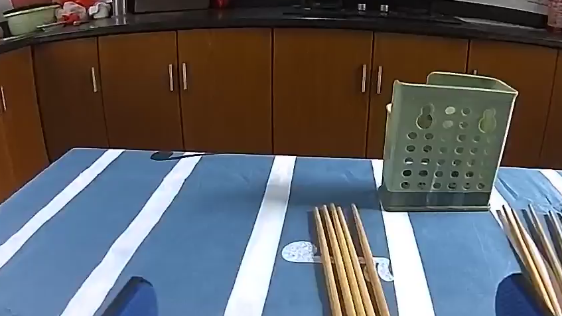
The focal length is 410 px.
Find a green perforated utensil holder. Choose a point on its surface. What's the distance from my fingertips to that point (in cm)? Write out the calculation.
Where the fingertips would meet: pixel (328, 274), depth ≈ 13.1 cm
Green perforated utensil holder: pixel (442, 147), depth ≈ 42.2 cm
Ahead = object depth − fingertip depth = 42.2 − 13.1 = 29.1 cm
Right of the fingertips ≈ 12.0 cm
Down from the fingertips ≈ -5.7 cm
Total distance = √(ahead² + right² + down²) = √(29.1² + 12.0² + (-5.7)²) = 32.0 cm
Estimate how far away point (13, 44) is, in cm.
133.3
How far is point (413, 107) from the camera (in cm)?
40.0
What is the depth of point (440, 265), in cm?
36.3
